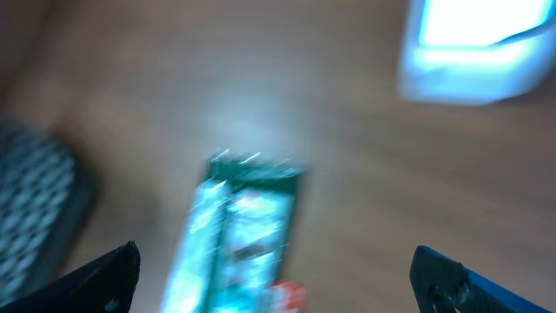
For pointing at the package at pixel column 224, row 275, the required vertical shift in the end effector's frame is down.
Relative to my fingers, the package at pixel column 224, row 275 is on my left.
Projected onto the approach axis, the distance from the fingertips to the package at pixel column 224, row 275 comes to 6.8 inches.
